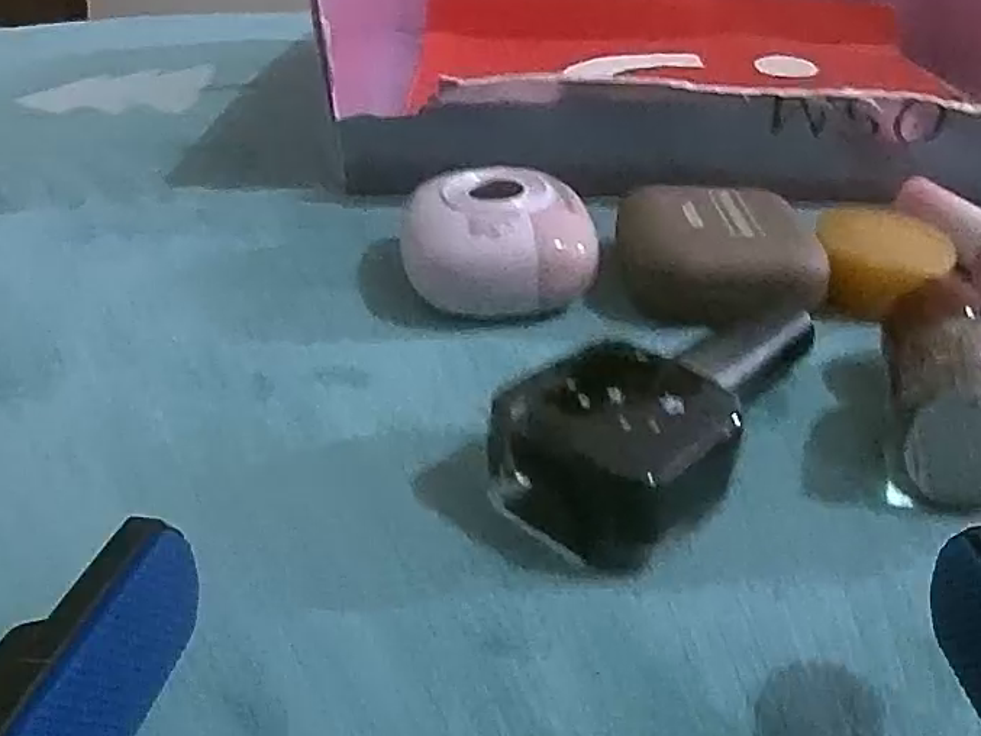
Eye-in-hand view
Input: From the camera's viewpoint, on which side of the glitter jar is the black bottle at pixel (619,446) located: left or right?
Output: left
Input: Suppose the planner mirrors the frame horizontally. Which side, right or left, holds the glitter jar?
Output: left
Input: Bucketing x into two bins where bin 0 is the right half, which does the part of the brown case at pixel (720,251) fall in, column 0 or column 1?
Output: column 0
